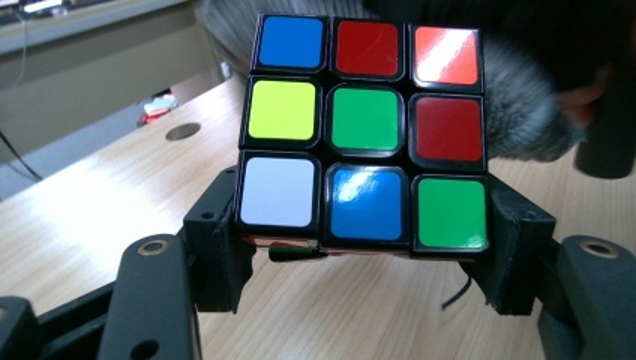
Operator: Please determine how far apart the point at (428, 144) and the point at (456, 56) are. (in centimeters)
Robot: 2.5 centimeters
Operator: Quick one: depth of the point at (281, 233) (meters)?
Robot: 0.076 meters
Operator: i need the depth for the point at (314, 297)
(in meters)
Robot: 0.215 meters
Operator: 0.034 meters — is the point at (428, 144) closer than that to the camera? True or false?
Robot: false
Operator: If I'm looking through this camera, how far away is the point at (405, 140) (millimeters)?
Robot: 80 millimeters
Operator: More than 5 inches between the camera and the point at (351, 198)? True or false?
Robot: false
